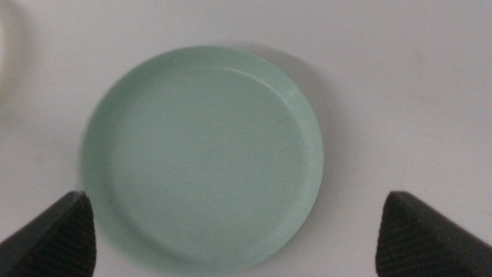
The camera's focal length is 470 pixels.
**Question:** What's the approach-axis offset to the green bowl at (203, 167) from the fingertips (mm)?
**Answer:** 230 mm

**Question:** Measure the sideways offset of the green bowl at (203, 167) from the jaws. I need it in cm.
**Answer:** left 1.4 cm

